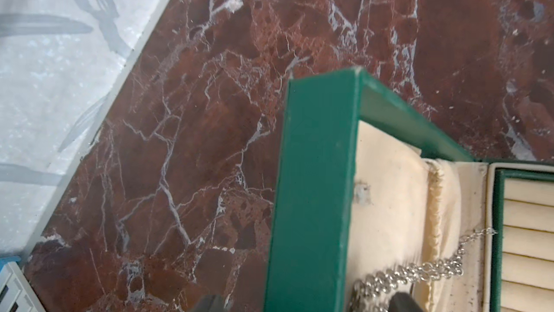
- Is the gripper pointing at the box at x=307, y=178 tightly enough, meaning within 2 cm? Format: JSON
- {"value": false}
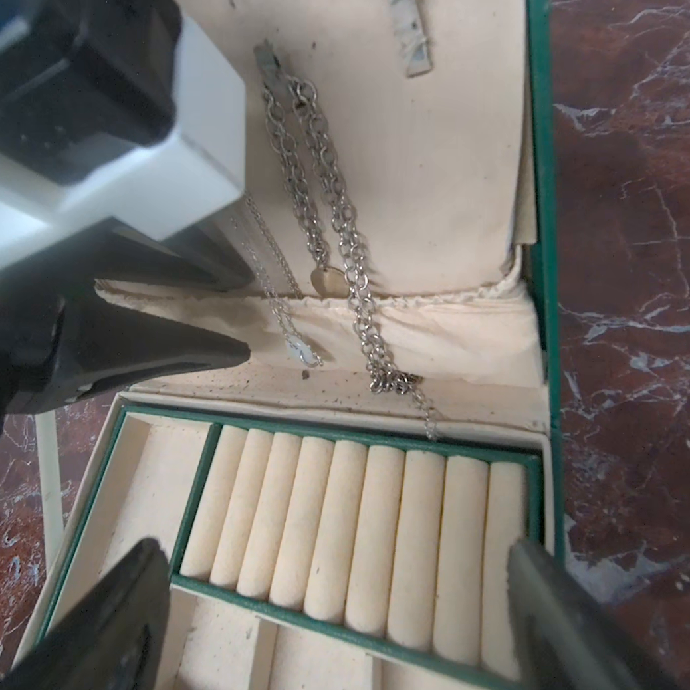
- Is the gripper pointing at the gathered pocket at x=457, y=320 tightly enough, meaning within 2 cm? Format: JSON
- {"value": false}
